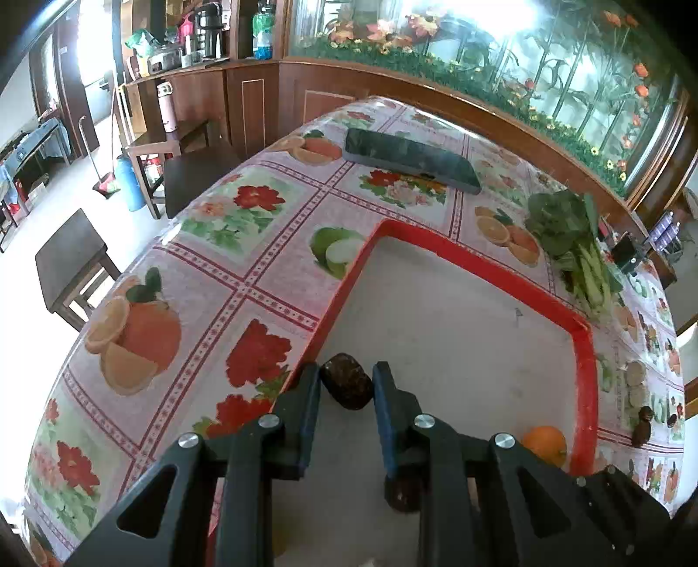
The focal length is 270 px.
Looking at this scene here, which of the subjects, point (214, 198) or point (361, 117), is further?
point (361, 117)

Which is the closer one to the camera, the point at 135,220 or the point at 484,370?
the point at 484,370

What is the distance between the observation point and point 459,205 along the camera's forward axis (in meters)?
0.249

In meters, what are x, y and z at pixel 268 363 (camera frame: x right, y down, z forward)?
(-0.042, 0.035, 0.141)

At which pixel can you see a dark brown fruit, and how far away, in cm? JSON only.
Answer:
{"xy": [347, 380], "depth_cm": 11.4}

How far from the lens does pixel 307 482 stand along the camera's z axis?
0.108 meters

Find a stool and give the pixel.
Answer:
[72,262]

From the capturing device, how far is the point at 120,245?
1023 mm

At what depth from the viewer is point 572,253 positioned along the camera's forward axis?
21.0 cm

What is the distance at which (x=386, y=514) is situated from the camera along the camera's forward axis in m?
0.103

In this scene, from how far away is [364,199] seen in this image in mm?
226

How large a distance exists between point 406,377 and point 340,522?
88 millimetres

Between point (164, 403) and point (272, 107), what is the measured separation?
132.0 centimetres

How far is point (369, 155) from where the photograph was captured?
0.252 m

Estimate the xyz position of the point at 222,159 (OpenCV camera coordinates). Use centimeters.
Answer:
(-40.6, -46.5, 73.1)

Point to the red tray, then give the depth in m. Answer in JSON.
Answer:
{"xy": [480, 266], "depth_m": 0.171}

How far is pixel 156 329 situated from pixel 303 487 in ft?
0.396

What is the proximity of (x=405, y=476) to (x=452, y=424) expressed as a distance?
0.274ft

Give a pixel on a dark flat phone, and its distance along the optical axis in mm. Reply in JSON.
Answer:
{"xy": [410, 158], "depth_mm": 265}

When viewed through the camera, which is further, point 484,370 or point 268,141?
point 268,141

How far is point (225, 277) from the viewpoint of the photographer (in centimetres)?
15.9
